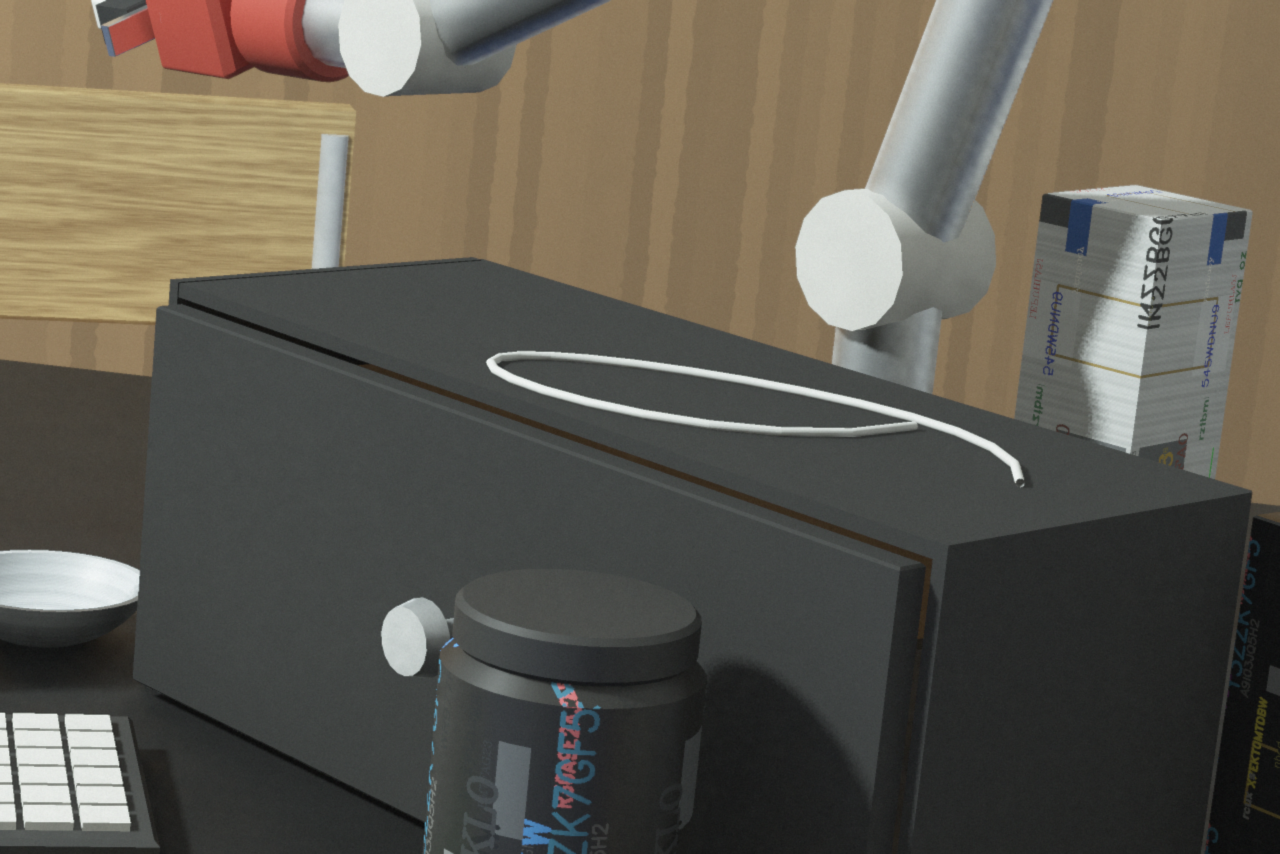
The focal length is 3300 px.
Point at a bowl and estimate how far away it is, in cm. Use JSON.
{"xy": [63, 597], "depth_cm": 138.9}
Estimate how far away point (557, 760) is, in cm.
97.2
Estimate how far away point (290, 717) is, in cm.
122.1
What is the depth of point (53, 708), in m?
1.272
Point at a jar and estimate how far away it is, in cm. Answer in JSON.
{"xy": [566, 718], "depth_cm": 96.9}
